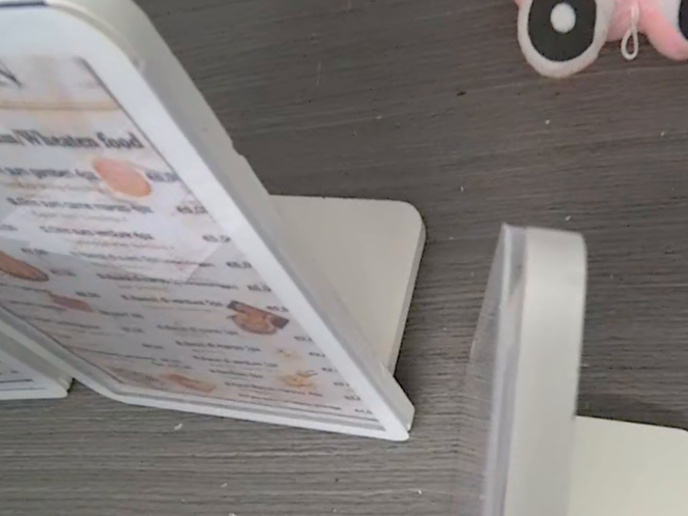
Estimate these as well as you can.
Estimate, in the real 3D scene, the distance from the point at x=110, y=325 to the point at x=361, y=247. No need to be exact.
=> About 11 cm.
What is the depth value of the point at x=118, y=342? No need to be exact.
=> About 29 cm.
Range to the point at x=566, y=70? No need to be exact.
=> About 28 cm.
